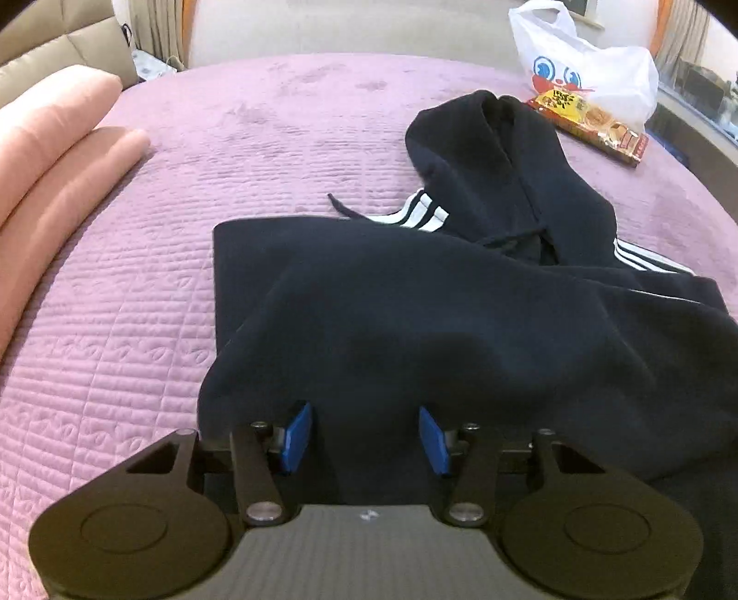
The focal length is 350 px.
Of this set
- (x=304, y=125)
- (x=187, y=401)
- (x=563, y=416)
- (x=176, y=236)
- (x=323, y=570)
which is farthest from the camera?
(x=304, y=125)

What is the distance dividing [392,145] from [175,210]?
0.253m

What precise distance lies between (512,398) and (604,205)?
25.8 centimetres

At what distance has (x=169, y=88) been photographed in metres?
0.604

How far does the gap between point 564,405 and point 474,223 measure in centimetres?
16.3

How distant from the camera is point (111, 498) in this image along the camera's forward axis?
0.051 m

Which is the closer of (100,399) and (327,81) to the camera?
(100,399)

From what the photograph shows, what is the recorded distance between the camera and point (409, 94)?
0.507m

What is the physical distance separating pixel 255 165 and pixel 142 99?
650 millimetres

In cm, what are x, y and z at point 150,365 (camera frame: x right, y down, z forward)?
(-14.8, 2.7, 19.1)

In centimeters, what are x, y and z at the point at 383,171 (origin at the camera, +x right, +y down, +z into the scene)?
(1.1, -15.9, 33.0)

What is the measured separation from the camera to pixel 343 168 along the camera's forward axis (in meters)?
0.330

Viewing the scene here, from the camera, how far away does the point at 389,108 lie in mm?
453

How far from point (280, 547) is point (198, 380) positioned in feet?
0.546

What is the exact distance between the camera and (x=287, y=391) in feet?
0.506

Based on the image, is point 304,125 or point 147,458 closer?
point 147,458

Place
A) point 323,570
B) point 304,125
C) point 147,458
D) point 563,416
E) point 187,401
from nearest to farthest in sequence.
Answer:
point 323,570 → point 147,458 → point 563,416 → point 187,401 → point 304,125

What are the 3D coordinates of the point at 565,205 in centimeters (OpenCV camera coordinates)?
(17.7, -11.0, 26.7)

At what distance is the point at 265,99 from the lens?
1.566 feet

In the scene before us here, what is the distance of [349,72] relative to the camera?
594 millimetres

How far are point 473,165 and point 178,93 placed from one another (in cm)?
72.7

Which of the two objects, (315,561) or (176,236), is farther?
(176,236)

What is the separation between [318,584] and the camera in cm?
4.2
